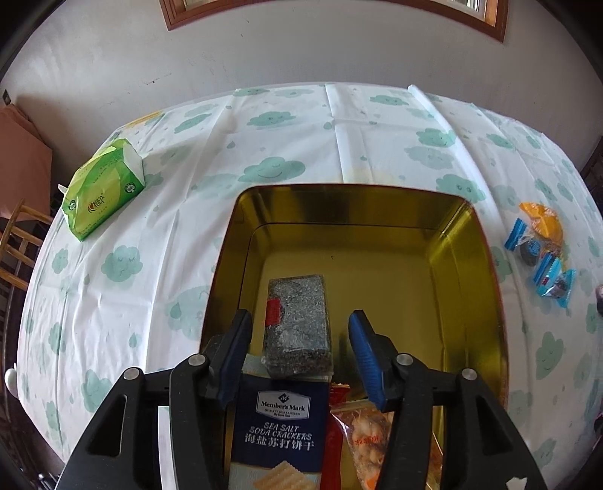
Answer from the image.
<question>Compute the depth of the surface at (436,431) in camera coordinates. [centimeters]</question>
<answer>11.0 cm</answer>
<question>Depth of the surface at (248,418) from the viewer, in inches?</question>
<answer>4.1 in</answer>
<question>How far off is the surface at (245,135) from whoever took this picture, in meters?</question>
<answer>0.273 m</answer>
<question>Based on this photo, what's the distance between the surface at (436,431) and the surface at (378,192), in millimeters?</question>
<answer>181 mm</answer>
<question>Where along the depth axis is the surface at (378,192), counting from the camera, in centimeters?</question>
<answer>14.9 cm</answer>
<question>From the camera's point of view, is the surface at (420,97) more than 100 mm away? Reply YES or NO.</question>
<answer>YES</answer>
